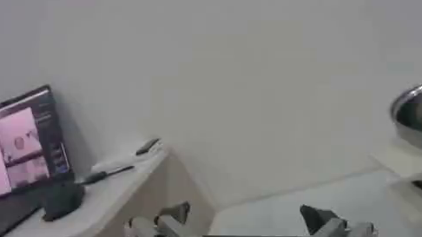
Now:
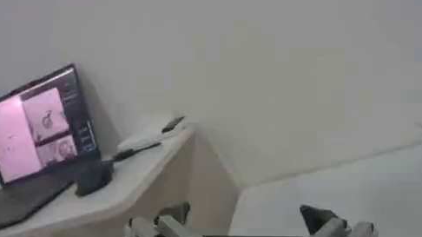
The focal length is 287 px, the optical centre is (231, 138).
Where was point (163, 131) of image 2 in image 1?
[137, 153]
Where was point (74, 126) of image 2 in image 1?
[47, 147]
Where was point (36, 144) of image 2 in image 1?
[7, 165]
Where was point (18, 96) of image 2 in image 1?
out of view
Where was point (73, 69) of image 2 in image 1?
[48, 90]
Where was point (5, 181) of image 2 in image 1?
out of view
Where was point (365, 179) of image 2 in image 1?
[332, 202]
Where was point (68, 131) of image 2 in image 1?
[40, 152]
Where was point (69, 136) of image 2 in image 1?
[42, 157]
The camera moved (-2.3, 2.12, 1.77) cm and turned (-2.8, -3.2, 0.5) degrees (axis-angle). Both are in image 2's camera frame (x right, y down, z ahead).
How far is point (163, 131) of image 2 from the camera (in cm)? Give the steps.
In image 1: (137, 153)
Lens distortion: small
With the camera's turn undone = (137, 153) rotated by (2.8, 3.2, -0.5) degrees = (155, 140)
Disparity in y = 140 - 131 = 9 px, too small to triangulate
Estimated depth ≈ 65.3 cm
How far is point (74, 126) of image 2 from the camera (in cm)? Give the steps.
In image 1: (47, 147)
Lens distortion: small
With the camera's turn undone = (47, 147) rotated by (2.8, 3.2, -0.5) degrees = (69, 134)
Disparity in y = 134 - 126 = 8 px, too small to triangulate
Estimated depth ≈ 72.5 cm
